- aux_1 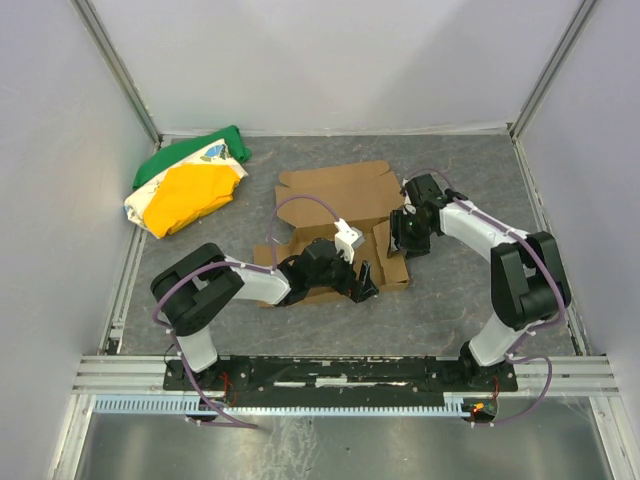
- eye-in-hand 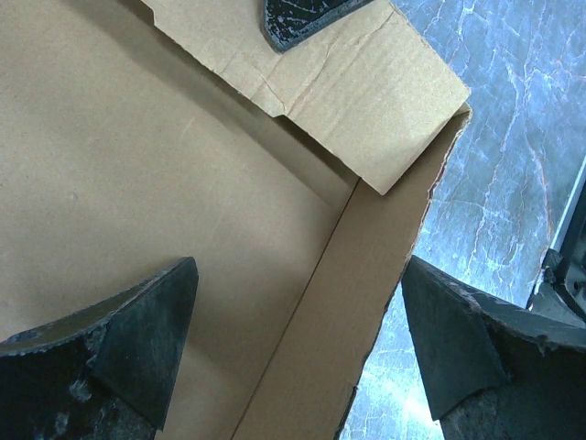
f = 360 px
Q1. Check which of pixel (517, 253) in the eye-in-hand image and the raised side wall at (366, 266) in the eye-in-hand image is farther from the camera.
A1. pixel (517, 253) in the eye-in-hand image

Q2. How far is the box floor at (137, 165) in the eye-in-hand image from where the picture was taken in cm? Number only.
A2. 14.7

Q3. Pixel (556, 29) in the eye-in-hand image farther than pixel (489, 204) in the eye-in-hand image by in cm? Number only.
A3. 7.0

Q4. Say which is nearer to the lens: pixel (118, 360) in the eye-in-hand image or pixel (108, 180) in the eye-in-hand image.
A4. pixel (118, 360) in the eye-in-hand image

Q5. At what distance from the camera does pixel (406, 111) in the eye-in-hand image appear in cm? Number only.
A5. 14.9

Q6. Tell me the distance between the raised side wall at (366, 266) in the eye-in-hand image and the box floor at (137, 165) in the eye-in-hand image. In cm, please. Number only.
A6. 10.3

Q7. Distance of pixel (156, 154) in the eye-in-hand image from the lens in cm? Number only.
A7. 15.0

